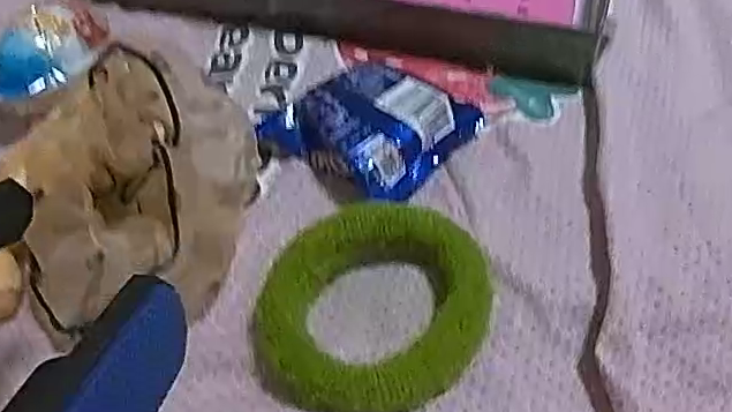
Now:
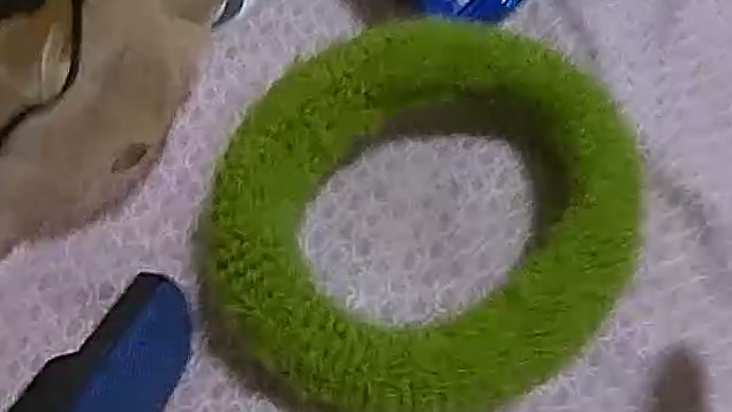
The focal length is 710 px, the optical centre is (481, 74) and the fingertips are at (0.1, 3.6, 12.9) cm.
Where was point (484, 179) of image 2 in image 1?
[404, 288]
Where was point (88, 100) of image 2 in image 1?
[186, 262]
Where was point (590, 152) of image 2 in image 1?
[462, 271]
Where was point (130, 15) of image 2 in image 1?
[198, 209]
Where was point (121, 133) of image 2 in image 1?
[204, 277]
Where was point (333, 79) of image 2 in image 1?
[318, 238]
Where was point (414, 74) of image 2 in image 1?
[361, 234]
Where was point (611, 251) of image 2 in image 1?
[475, 323]
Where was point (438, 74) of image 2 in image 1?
[374, 233]
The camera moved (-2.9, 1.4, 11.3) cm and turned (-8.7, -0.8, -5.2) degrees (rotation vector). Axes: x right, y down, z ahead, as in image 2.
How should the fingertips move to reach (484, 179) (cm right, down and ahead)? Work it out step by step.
Match in image 1: (404, 288)
Lens distortion: small
With the camera's turn undone = (404, 288) rotated by (8.7, 0.8, 5.2) degrees = (403, 168)
Disparity in x = 403 - 484 = -81 px
Pixels from centre = 403 - 481 = -78 px
Depth = (focal length * move right - pixels from centre * move ahead) / disparity = (710 * (-2.9) - (-78) * 11.3) / (-81) = (-2059 - (-881.4)) / (-81) = -1177.6 / (-81) = 14.5 cm
Right of the camera = (x - centre x) * depth / focal length = (484 - 481) * 14.5 / 710 = 0.1 cm
Down from the camera = (y - centre y) * depth / focal length = (179 - 74) * 14.5 / 710 = 2.1 cm
From the fingertips = (right, down, depth) - fingertips = (0.1, 2.1, 14.5) - (0.1, 3.6, 12.9) = (0.0, -1.5, 1.6) cm
Between the fingers? no
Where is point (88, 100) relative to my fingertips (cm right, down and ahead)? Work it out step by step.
Match in image 1: (186, 262)
Lens distortion: large, but it mostly cancels out here
With the camera's turn undone = (186, 262) rotated by (8.7, 0.8, 5.2) degrees = (194, 124)
Disparity in x = 194 - 88 = 106 px
Pixels from centre = 194 - 481 = -287 px
Depth = (focal length * move right - pixels from centre * move ahead) / disparity = (710 * (-2.9) - (-287) * 11.3) / 106 = (-2059 - (-3243.1)) / 106 = 1184.1 / 106 = 11.2 cm
Right of the camera ~ -7.0 cm
Down from the camera ~ 0.5 cm
From the fingertips = (right, down, depth) - fingertips = (-7.0, 0.5, 11.2) - (0.1, 3.6, 12.9) = (-7.1, -3.1, -1.7) cm
Between the fingers? no
